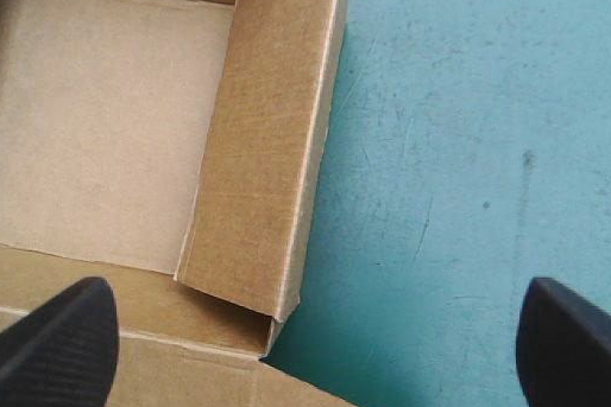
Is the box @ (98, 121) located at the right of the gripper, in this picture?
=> no
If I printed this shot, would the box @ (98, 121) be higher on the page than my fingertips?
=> yes
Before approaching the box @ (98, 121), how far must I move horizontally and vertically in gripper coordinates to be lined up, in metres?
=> 0.137 to the left, 0.034 down
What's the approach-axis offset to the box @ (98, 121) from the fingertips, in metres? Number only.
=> 0.258
